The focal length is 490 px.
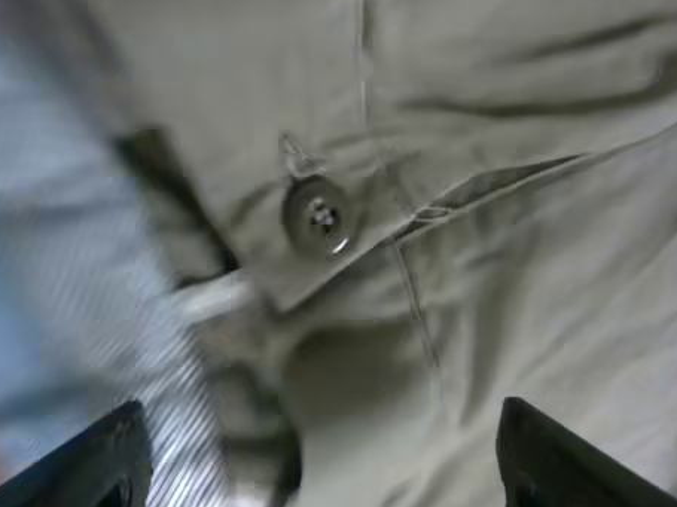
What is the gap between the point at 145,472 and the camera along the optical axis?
93 millimetres

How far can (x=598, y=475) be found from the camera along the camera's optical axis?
0.065 metres

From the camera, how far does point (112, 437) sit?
7.9cm

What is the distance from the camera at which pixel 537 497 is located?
81mm

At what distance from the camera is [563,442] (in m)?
0.074

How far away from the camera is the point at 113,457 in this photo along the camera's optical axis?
7.8 centimetres

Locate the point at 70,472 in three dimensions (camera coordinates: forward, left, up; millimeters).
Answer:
(66, 38, -31)

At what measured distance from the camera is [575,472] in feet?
0.224

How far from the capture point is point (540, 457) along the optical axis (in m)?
0.078

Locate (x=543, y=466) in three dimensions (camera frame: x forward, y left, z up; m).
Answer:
(0.077, -0.033, -0.034)

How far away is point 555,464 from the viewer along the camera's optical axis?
7.3cm

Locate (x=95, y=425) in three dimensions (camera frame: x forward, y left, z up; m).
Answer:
(0.078, 0.040, -0.029)
